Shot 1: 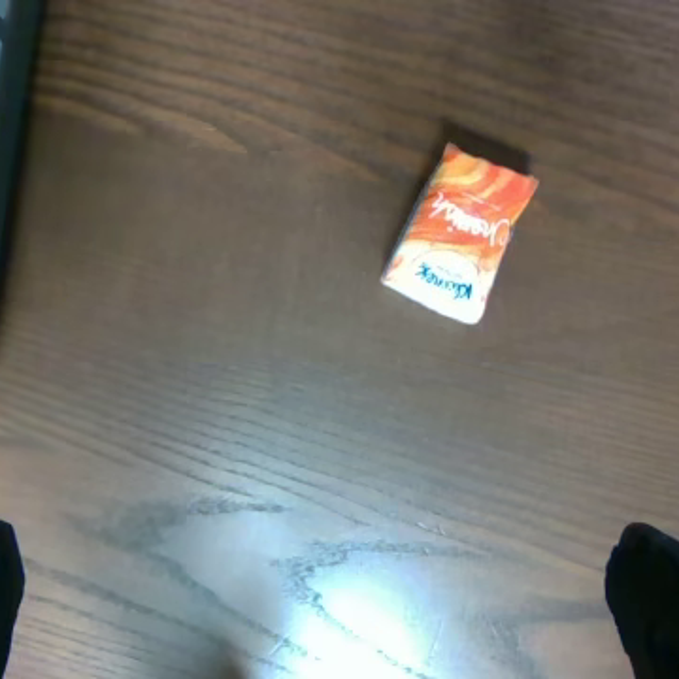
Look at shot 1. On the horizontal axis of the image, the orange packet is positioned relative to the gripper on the right.
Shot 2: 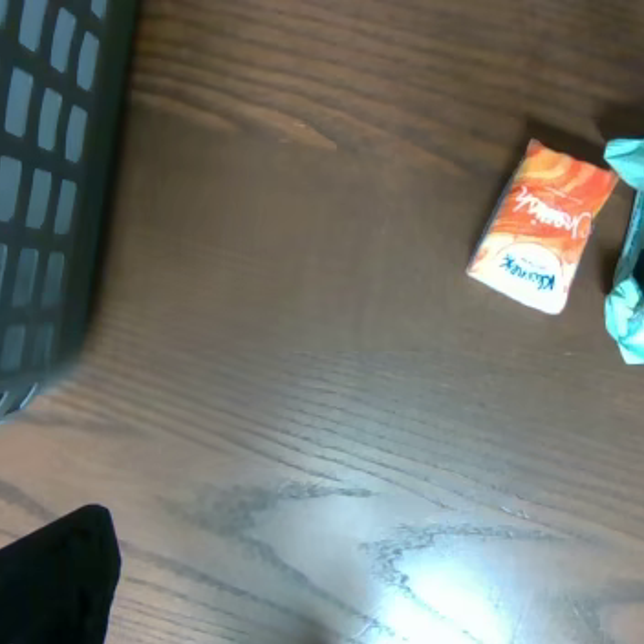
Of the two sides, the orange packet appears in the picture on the right.
